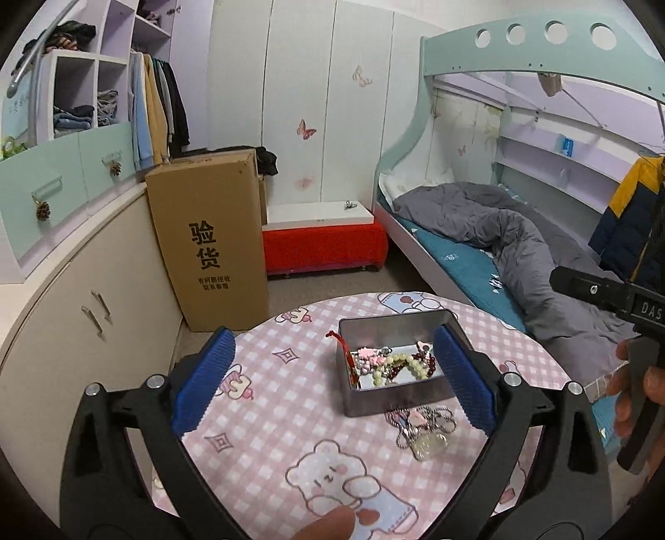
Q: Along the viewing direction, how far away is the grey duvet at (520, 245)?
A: The depth is 873 mm.
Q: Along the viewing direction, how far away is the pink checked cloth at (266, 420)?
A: The depth is 230 mm.
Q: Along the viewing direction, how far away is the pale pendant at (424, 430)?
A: The depth is 221 mm.
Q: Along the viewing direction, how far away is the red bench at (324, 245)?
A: The depth is 1499 mm.
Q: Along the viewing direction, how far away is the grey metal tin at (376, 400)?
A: The depth is 220 mm.
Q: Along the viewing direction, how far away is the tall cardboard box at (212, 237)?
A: The depth is 951 mm.
